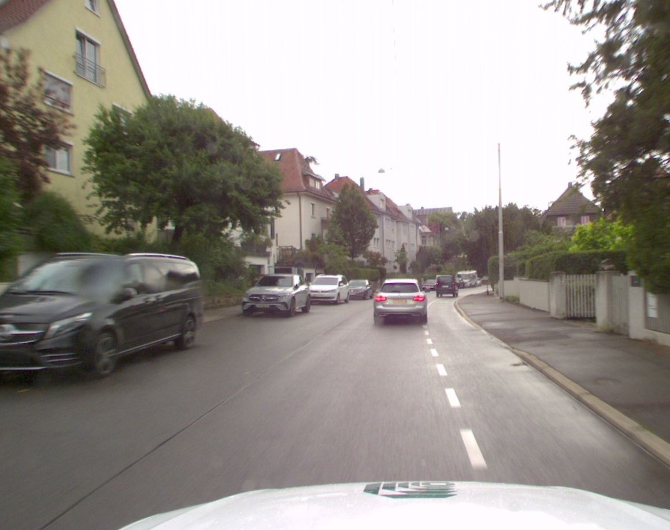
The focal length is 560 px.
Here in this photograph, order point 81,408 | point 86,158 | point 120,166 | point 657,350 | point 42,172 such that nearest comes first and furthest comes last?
1. point 81,408
2. point 657,350
3. point 42,172
4. point 120,166
5. point 86,158

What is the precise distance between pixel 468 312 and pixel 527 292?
5332mm

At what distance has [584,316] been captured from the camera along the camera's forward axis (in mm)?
16495

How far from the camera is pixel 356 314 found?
21.4m

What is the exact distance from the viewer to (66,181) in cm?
2708

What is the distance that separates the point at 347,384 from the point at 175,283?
5533 mm

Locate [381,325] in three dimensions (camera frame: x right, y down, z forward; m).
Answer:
(1.50, 1.82, 16.91)

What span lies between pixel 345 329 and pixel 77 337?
821cm

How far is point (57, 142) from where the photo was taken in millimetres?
18068

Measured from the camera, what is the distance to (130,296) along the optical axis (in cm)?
963

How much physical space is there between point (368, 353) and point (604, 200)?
521 centimetres

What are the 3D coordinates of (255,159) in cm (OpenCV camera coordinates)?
(-336, -461, 2544)

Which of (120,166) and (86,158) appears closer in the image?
(120,166)

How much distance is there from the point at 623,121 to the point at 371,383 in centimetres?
521

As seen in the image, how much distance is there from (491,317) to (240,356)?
10.0m

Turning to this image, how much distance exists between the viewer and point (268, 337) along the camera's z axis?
13283 mm

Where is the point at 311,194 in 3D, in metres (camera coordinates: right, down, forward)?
(-2.02, -6.97, 56.27)

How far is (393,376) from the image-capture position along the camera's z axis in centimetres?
793

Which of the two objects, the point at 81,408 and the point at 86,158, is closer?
the point at 81,408

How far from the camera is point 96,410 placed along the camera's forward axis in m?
6.56

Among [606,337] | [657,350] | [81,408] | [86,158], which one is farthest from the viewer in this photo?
[86,158]

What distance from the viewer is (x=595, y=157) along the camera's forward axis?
9.99m

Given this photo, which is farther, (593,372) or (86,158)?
(86,158)
